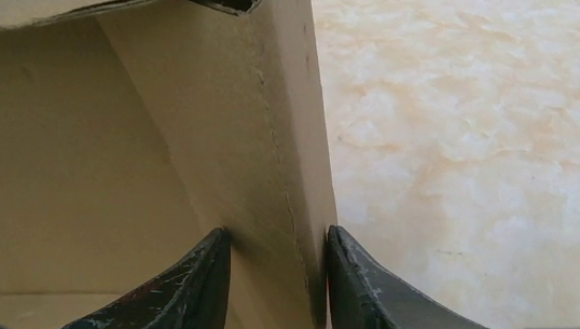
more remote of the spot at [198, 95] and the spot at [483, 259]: the spot at [483, 259]
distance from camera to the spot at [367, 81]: 329 mm
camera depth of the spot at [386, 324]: 74 mm
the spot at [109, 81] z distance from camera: 130 mm
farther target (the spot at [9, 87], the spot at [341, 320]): the spot at [9, 87]
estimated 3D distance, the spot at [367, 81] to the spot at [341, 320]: 242 mm
